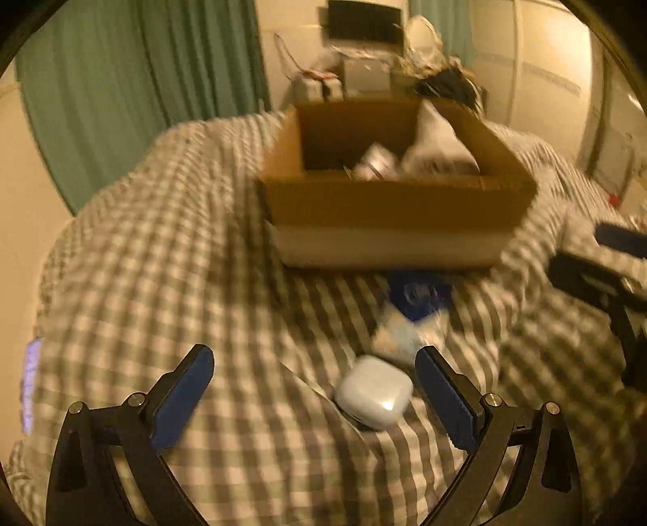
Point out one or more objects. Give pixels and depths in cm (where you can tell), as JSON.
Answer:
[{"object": "blue-and-white packet", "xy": [417, 308], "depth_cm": 17.8}, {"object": "cardboard box", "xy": [396, 202], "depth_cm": 15.1}, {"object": "white earbud case", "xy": [374, 391], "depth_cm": 15.3}, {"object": "lit phone", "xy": [30, 384]}]

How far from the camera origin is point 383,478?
0.117 m

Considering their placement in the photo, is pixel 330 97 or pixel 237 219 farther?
pixel 330 97

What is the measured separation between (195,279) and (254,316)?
5.5cm

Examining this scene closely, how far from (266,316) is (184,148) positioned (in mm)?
273

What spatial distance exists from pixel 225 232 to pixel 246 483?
8.50 inches

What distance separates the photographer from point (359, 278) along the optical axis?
22.7 cm

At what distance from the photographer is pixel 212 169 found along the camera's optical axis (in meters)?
0.303

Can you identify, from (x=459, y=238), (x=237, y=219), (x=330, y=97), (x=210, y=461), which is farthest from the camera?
(x=330, y=97)

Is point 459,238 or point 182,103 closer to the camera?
point 459,238

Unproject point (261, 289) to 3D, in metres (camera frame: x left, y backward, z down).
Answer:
(0.043, -0.205, 0.010)

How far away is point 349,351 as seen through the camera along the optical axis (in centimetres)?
19.0

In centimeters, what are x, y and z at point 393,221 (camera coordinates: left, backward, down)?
(-5.6, -16.5, -3.8)

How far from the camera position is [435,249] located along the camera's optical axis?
0.184 metres

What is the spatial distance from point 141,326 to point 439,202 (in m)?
0.209

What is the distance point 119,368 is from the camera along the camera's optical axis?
10.0cm

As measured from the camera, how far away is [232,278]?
0.204m

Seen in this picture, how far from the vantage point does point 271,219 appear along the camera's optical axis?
180 mm
